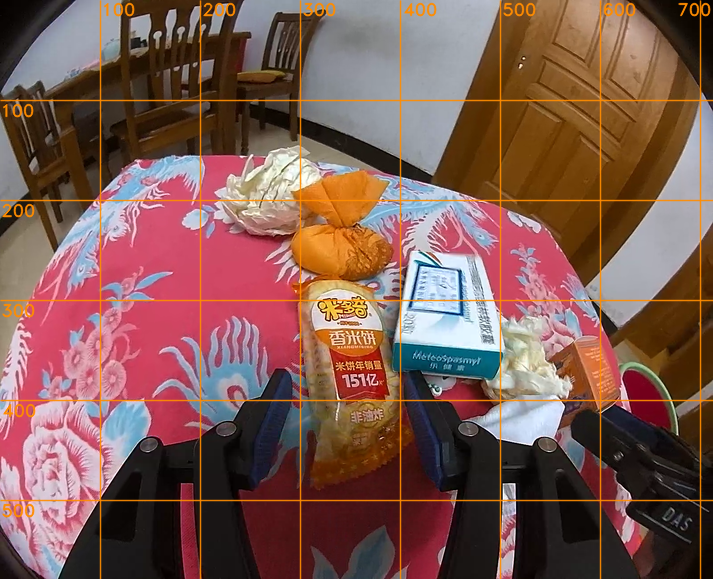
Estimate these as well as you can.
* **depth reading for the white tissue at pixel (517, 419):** 90 millimetres
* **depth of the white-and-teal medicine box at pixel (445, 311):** 124 millimetres
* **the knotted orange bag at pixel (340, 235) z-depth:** 163 millimetres
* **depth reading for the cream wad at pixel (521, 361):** 119 millimetres
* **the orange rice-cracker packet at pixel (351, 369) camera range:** 115 millimetres
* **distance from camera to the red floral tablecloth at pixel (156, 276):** 147 millimetres
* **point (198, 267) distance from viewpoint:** 158 millimetres
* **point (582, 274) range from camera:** 1005 millimetres
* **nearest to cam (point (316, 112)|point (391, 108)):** Point (391, 108)
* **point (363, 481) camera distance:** 108 millimetres
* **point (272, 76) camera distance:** 1093 millimetres
